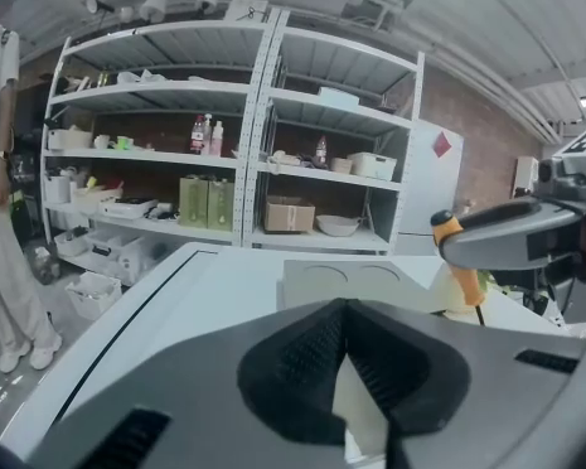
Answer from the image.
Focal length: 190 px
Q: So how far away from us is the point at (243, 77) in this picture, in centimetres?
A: About 135.7 centimetres.
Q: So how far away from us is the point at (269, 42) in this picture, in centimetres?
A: About 78.7 centimetres.
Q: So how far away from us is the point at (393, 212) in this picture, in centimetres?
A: About 114.8 centimetres.
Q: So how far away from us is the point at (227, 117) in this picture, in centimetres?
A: About 146.5 centimetres.
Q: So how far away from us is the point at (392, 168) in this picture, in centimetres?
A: About 102.4 centimetres.
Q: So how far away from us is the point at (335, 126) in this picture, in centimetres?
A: About 139.2 centimetres.
